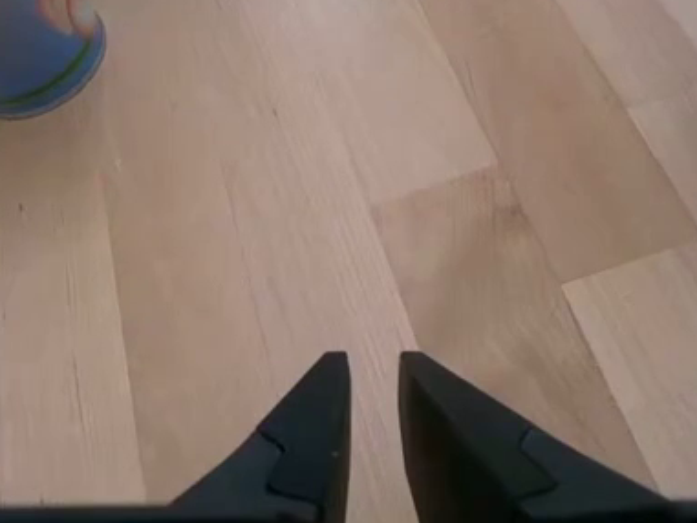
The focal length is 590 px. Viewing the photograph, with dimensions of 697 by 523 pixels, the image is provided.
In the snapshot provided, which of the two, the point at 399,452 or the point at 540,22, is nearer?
the point at 399,452

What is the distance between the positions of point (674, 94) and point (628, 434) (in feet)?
0.40

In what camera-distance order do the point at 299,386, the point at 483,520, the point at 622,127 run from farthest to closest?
the point at 622,127
the point at 299,386
the point at 483,520

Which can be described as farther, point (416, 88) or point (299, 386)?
point (416, 88)

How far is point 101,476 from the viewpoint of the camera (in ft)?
0.59

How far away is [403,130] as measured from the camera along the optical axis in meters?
0.22

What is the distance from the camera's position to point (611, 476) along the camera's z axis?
0.06 m

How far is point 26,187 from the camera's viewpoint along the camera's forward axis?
0.760 ft

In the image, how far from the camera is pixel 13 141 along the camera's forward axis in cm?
24.3

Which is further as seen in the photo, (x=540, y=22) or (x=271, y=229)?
(x=540, y=22)

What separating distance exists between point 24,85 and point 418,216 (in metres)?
0.17

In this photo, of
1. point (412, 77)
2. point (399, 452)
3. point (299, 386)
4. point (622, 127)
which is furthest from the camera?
point (412, 77)

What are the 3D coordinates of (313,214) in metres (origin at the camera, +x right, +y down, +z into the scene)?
(-0.012, -0.016, 0.209)

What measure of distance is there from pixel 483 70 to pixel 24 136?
188 mm

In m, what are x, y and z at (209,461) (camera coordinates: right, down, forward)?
(-0.042, 0.061, 0.177)

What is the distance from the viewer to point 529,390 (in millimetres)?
174

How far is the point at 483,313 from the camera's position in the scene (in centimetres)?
18.5

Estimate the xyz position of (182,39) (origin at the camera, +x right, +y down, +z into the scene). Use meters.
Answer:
(-0.072, -0.095, 0.255)

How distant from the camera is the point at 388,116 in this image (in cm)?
22.3

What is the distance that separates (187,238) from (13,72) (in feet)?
0.33

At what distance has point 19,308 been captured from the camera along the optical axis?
20.8 centimetres

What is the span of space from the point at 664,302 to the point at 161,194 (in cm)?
17.4

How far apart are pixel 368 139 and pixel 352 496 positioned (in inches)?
4.85
